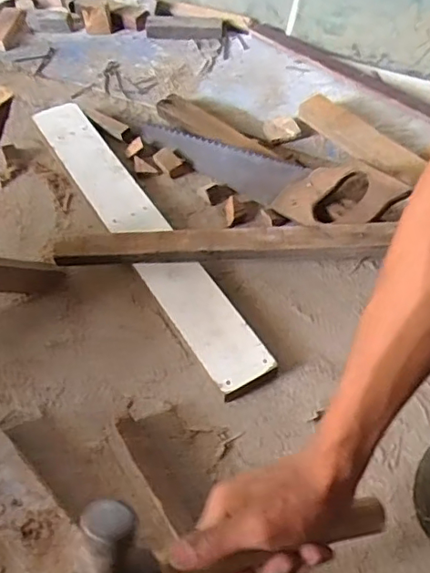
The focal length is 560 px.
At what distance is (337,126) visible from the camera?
2.487 feet

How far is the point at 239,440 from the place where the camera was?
0.527 m

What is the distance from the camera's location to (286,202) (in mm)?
689

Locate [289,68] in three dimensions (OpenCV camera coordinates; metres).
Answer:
(0.115, -0.329, 0.890)

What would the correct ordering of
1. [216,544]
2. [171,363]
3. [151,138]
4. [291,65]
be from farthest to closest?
[291,65], [151,138], [171,363], [216,544]

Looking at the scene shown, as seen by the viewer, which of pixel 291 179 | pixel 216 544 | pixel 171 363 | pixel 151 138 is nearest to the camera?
pixel 216 544

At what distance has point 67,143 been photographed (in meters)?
0.770

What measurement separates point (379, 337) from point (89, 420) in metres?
0.322

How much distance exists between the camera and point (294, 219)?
685 millimetres

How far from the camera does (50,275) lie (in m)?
0.638

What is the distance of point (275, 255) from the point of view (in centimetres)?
62.9

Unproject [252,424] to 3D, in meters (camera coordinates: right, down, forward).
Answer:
(0.037, 0.135, 0.537)

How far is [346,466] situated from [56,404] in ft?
1.053

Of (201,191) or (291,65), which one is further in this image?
(291,65)

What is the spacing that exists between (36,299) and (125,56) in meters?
0.464

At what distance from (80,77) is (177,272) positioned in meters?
0.413

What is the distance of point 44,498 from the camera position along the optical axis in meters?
0.469

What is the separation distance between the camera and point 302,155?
77.8cm

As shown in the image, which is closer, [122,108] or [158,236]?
[158,236]

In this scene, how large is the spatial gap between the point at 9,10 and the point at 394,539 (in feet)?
3.153

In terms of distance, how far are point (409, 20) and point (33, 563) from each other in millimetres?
871

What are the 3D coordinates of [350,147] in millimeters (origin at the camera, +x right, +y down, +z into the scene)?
(173, -175, 732)
